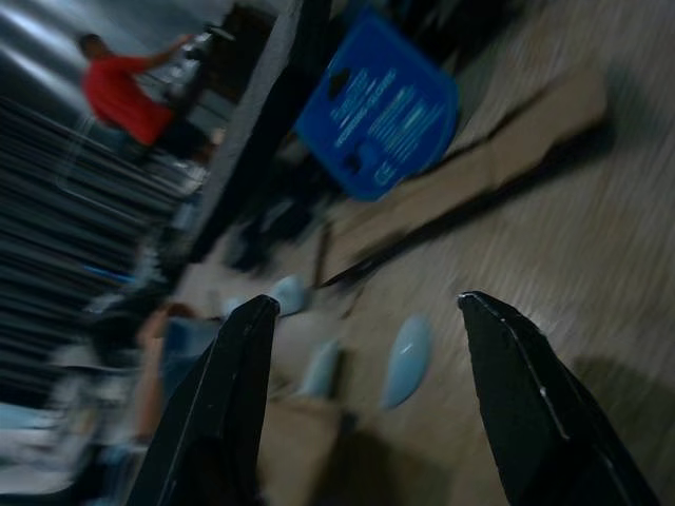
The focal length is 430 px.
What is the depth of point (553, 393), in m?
0.070
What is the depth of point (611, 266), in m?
0.115
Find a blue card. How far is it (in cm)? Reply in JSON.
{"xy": [380, 105], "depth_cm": 20.3}
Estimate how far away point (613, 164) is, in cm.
12.2
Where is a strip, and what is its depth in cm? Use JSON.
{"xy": [496, 162], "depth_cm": 15.1}
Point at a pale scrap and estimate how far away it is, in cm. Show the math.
Position in the image: (406, 359)
Edge pixels: (400, 403), (418, 315)
Apparent span = √((418 - 400)² + (403 - 315)²) = 90 px
Real span ≈ 3.3 cm
Depth = focal length · real span / apparent span = 430 · 3.3 / 90 = 15.8 cm
